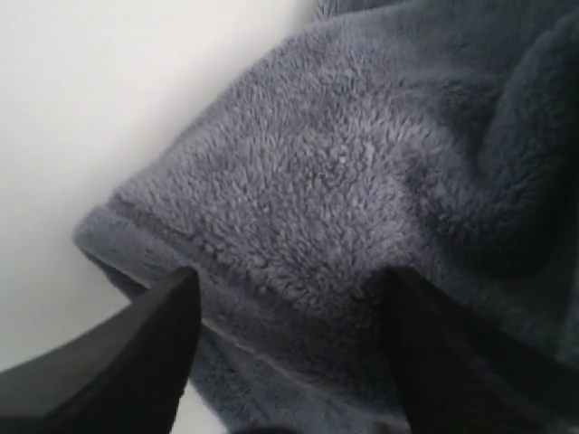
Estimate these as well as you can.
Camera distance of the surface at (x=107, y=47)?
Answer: 23.7 cm
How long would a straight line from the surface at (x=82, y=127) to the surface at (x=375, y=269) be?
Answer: 17.2 cm
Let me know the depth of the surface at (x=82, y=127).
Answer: 22.4 cm
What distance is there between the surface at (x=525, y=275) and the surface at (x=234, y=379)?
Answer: 9.0 cm
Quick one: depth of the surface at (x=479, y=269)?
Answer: 11.6 cm
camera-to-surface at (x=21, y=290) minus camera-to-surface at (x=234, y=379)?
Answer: 5.8 cm
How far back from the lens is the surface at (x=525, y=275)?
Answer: 11.3 cm
